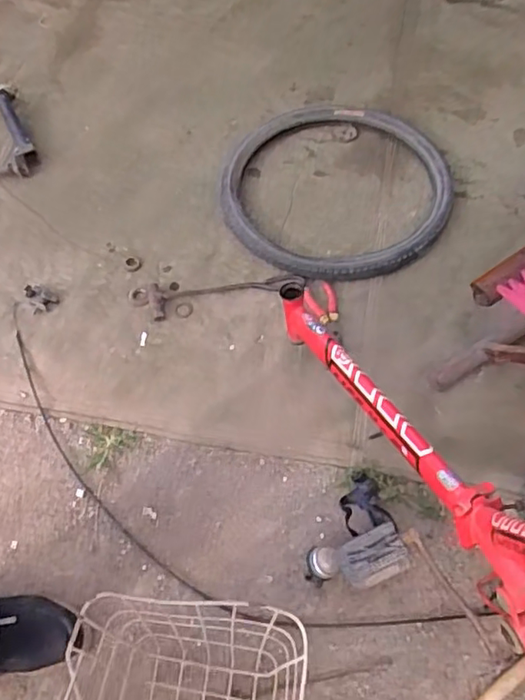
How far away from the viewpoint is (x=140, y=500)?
3.135ft

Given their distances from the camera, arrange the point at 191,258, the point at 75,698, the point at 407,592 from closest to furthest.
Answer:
the point at 75,698 < the point at 407,592 < the point at 191,258

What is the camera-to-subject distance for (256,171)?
48.47 inches

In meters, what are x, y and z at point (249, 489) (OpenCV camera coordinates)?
(-0.022, 0.228, 0.959)

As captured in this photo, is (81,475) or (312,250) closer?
(81,475)

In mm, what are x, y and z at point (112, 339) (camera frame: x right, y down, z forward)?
(-281, -20, 1094)

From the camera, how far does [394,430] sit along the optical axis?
2.713ft

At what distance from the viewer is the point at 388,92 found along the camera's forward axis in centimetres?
124.5

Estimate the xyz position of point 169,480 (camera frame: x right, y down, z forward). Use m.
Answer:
(-0.156, 0.218, 0.974)

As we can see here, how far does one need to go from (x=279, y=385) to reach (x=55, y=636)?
0.513 metres

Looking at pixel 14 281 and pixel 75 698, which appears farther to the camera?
pixel 14 281

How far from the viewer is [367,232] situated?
43.90 inches

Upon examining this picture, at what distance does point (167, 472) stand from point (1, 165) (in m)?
0.824

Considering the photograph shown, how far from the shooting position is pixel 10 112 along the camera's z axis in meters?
1.379

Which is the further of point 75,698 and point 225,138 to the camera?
point 225,138

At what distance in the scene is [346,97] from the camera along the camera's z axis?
1.265 metres

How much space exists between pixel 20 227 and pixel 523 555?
43.73 inches

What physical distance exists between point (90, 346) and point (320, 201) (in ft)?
1.785

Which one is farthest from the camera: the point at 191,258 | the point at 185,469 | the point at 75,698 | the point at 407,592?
the point at 191,258

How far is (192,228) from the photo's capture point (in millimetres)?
1204

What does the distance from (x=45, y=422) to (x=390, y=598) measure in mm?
643

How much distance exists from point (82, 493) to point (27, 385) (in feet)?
0.793

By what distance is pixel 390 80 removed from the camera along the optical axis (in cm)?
120.8
